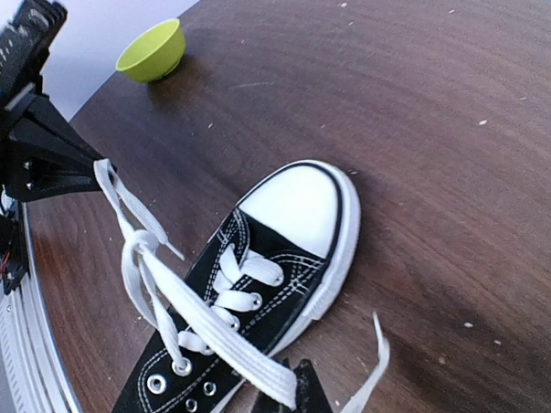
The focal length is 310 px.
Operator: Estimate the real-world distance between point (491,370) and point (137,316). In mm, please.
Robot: 257 mm
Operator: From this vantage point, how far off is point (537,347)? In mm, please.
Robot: 120 mm
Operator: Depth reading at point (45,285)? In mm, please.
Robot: 301 mm
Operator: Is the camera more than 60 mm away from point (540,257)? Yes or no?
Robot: yes
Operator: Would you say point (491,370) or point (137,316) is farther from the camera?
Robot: point (137,316)
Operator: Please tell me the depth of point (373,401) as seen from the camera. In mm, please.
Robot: 146 mm
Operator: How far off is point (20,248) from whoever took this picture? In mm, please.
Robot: 347 mm
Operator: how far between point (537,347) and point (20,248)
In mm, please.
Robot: 574 mm
